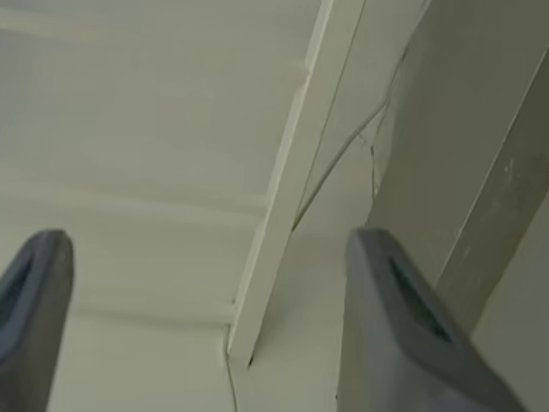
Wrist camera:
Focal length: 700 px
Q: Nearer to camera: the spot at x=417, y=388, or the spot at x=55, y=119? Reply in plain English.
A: That would be the spot at x=417, y=388.
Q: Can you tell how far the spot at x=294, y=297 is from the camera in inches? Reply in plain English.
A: The depth is 42.0 in.
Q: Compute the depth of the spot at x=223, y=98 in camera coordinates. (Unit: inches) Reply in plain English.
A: Maybe 40.0 in.
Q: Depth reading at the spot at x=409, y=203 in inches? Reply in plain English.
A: Depth: 36.3 in.
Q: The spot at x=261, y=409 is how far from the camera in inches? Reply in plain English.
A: Somewhere near 40.0 in.
